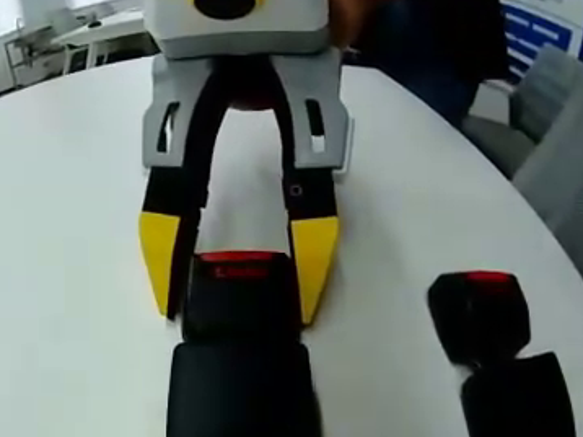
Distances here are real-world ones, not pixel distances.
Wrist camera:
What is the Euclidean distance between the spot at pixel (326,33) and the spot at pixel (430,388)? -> Estimated: 16.5 cm.
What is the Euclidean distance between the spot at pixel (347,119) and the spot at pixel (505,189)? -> Estimated: 23.2 cm.
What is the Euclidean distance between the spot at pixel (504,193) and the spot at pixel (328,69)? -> Estimated: 23.0 cm.
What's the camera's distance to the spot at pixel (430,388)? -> Roughly 13.7 cm.
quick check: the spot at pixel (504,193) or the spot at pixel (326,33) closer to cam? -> The spot at pixel (326,33) is closer.
